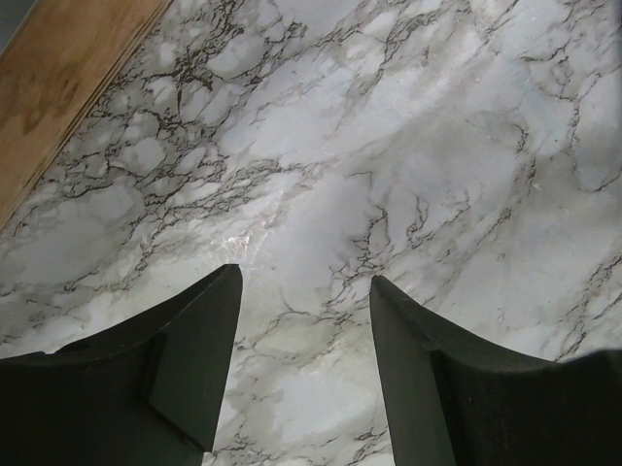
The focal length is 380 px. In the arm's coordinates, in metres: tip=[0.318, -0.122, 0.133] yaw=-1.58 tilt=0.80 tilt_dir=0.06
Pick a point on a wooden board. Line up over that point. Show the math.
Wooden board: pixel (70, 48)
Going straight down, the gripper lands at: (317, 252)
Offset right in the image ~ -0.160 m
Offset up in the image ~ 0.137 m
Image right, in the arm's axes = (cos(yaw), sin(yaw)) = (cos(-1.58), sin(-1.58)) = (-0.009, -1.000)
Image up, in the arm's axes = (-sin(yaw), cos(yaw)) = (1.000, -0.009)
Move = offset right * image right + offset up * image up = -0.160 * (-0.009, -1.000) + 0.137 * (1.000, -0.009) = (0.138, 0.159) m
New position = tip + move = (0.318, -0.122) + (0.138, 0.159) = (0.456, 0.037) m
Distance to move = sqrt(0.138**2 + 0.159**2) = 0.211 m
Lined up before moving (within 0.02 m)? 0.211 >= 0.02, so no
